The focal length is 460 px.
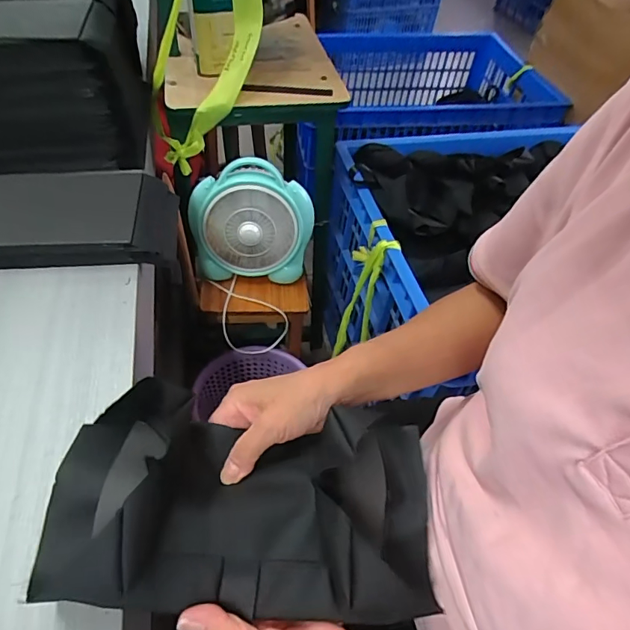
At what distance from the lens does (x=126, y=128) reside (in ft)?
2.146

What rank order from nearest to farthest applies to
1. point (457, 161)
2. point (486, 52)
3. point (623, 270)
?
point (623, 270) → point (457, 161) → point (486, 52)

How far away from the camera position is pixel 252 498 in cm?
34.7

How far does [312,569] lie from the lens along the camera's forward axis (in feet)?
1.075

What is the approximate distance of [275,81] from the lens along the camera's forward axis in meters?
0.892

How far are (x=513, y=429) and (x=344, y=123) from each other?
1278mm

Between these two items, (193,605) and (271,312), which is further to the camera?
(271,312)

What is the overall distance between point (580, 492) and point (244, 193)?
0.749 metres

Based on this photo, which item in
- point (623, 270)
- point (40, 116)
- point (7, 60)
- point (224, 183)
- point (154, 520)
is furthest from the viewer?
point (224, 183)

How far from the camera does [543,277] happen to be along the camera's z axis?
276mm

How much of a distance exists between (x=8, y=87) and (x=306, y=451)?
0.597m

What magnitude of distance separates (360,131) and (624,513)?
1.377m

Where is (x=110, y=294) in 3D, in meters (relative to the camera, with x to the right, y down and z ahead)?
(-0.242, -0.023, 0.520)

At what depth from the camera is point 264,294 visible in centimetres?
96.1

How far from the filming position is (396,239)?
847mm

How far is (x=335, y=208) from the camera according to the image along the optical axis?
3.678 feet

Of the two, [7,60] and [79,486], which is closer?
[79,486]

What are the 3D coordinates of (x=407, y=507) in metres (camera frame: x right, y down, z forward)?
(0.074, 0.159, 0.384)

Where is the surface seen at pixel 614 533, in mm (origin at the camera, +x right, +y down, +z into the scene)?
(138, 103, 228)

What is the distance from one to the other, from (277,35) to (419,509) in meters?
0.980

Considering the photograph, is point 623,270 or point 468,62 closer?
point 623,270

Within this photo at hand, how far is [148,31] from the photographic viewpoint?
1117mm

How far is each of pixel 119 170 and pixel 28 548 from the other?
20.84 inches
